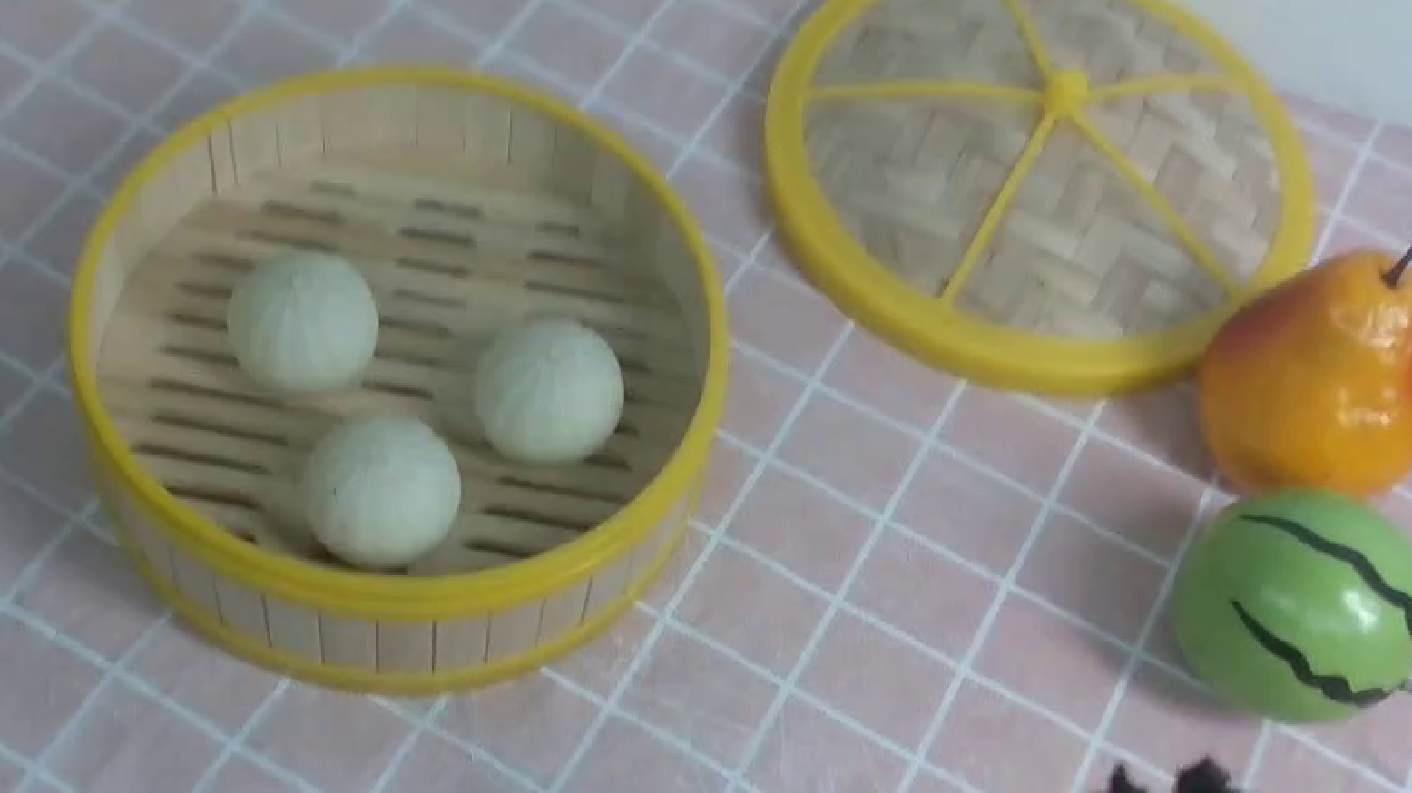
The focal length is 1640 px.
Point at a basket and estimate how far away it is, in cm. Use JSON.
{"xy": [416, 167], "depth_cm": 62.9}
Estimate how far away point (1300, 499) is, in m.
0.524
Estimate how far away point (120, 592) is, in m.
0.571
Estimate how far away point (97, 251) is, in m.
0.555
